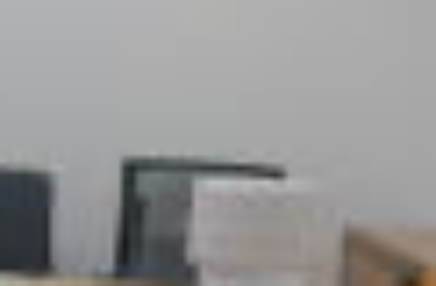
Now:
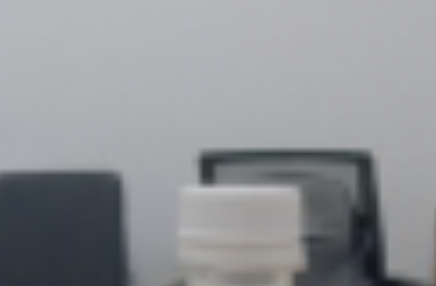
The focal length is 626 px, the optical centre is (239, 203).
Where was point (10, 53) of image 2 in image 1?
out of view
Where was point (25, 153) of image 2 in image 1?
out of view
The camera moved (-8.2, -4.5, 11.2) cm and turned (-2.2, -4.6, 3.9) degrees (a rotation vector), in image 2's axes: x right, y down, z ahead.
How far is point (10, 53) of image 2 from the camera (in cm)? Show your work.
Match in image 1: out of view, so can't triangulate
Depth: about 167.5 cm
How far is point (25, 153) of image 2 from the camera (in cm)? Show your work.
Match in image 1: out of view, so can't triangulate
Depth: about 171.7 cm
